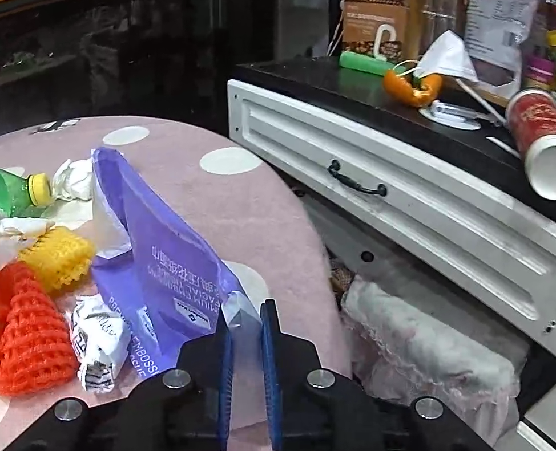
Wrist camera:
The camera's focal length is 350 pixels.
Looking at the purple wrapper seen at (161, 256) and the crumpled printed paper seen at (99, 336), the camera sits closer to the purple wrapper.
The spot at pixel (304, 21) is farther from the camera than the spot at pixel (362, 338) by 47.6 cm.
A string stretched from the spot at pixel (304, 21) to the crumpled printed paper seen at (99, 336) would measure 120.0 cm.
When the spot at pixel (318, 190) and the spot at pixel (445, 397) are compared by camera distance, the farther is the spot at pixel (318, 190).
